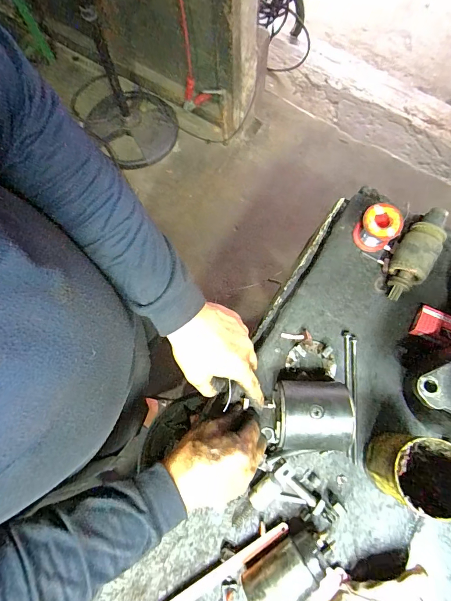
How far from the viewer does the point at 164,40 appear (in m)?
1.108

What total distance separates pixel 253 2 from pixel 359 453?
1.153 meters

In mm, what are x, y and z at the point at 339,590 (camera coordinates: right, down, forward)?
(128, 326, 370)

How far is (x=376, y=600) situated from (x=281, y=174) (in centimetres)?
133.1

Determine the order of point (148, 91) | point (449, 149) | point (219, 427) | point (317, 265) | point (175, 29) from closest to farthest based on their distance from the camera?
point (219, 427) < point (317, 265) < point (175, 29) < point (148, 91) < point (449, 149)

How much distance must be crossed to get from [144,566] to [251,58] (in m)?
1.337

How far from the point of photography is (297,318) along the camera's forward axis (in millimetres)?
481

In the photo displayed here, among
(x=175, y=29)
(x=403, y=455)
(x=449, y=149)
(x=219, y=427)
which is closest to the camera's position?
(x=403, y=455)

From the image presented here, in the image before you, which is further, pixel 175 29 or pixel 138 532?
pixel 175 29

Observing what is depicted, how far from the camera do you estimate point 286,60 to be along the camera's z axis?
1.609m

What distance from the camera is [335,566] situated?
0.383 metres

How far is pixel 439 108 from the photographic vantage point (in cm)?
213.5

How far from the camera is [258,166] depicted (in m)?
1.372

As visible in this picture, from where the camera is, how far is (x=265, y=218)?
1.338 m

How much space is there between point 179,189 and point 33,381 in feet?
4.041

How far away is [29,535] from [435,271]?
0.556 meters

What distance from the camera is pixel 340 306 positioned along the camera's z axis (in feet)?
1.598

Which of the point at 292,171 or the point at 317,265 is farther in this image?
the point at 292,171

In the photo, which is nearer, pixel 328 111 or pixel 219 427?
pixel 219 427

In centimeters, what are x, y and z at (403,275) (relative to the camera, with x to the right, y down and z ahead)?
(24.9, -3.5, 45.4)

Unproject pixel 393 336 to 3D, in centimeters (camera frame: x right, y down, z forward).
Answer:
(23.9, 5.2, 46.2)

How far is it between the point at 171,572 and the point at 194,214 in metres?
1.149

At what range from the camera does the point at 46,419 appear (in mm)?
232
